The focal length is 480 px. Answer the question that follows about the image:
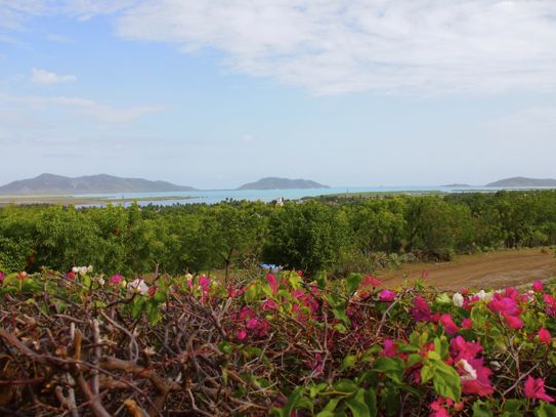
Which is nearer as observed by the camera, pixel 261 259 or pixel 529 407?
pixel 529 407

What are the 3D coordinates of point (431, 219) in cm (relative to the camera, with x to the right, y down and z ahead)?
(732, 54, 2277)

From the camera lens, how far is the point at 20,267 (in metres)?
13.7

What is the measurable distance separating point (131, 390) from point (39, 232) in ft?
48.2

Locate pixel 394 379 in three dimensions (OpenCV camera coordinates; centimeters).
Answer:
(25, 37, 103)

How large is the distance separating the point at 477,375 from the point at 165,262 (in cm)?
1646

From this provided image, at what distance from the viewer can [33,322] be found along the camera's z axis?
3.64 feet

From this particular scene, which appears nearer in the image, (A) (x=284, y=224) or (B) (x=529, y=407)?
(B) (x=529, y=407)

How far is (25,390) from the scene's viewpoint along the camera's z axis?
110 cm

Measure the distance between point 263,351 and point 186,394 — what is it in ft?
0.73

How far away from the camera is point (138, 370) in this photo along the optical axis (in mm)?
1011

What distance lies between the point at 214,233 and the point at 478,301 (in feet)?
50.2

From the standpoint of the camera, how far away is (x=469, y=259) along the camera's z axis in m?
22.4

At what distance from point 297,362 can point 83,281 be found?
3.47ft

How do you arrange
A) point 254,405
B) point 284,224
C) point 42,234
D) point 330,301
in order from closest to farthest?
point 254,405 < point 330,301 < point 42,234 < point 284,224

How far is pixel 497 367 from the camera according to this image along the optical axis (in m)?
1.30

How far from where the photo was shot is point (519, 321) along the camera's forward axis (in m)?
1.43

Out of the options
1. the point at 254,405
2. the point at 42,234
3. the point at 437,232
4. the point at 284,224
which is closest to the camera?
the point at 254,405

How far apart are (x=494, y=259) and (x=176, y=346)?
23.3 metres

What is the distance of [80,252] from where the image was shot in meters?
13.9

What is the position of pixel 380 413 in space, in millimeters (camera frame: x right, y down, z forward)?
(246, 493, 1150)

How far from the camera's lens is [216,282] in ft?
7.52

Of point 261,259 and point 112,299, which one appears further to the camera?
point 261,259
